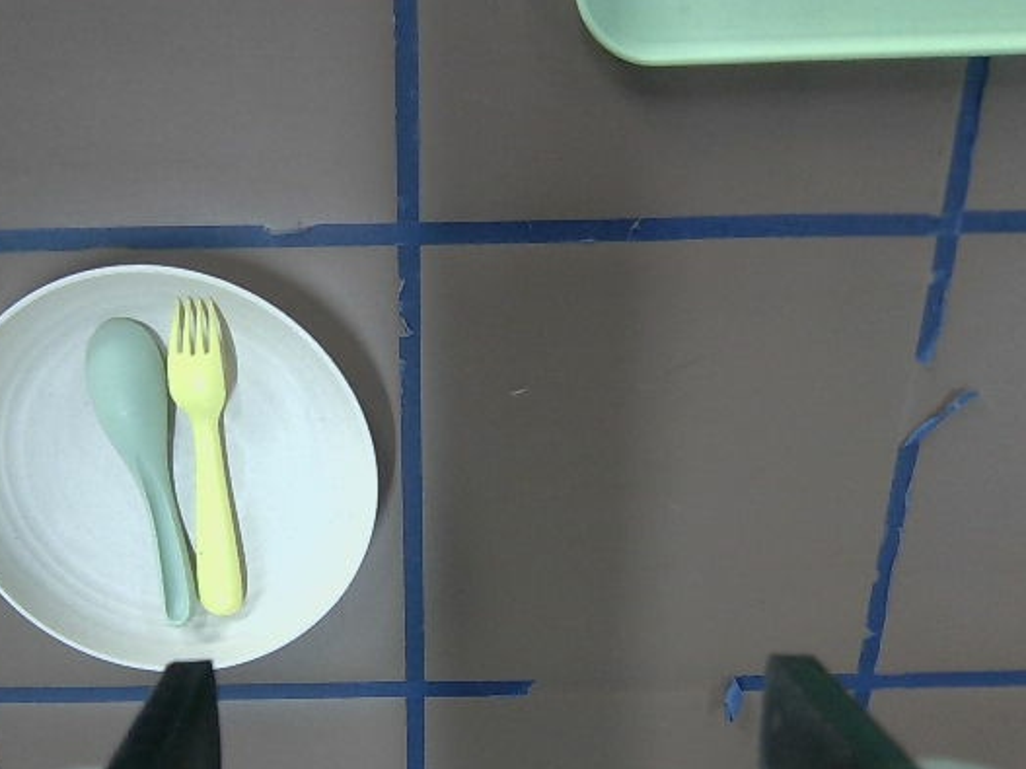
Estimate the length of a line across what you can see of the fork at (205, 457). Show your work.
Real span ≈ 15.3 cm
Edge pixels: (196, 297), (214, 614)
Span in the image = sqrt((214 - 196)^2 + (614 - 297)^2) = 318 px
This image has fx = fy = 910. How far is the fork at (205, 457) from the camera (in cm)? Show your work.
Distance = focal length * real span / span in the image = 910 * 15.3 / 318 = 43.8 cm
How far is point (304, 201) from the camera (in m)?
0.395
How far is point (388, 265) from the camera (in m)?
0.405
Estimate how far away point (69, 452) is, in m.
0.432
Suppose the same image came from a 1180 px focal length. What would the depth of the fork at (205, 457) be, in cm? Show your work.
Distance = focal length * real span / span in the image = 1180 * 15.3 / 318 = 56.8 cm
